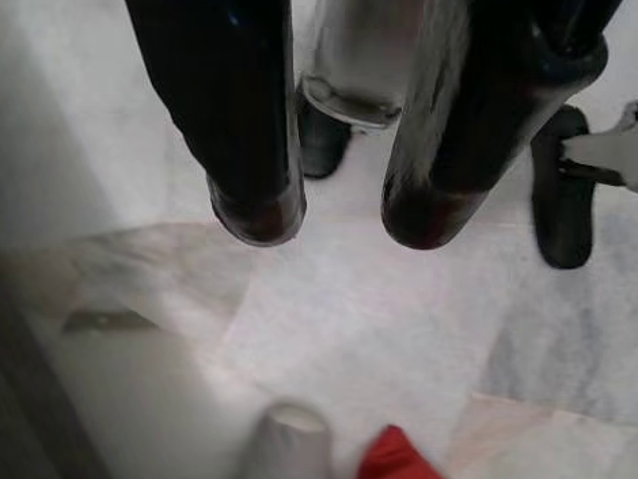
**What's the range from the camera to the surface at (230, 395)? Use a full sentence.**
The camera sees the surface at (230, 395) at a depth of 608 millimeters.

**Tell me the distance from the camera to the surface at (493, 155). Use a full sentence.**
The surface at (493, 155) lies at roughly 68 millimeters from the camera.

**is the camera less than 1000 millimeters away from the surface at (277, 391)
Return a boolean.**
true

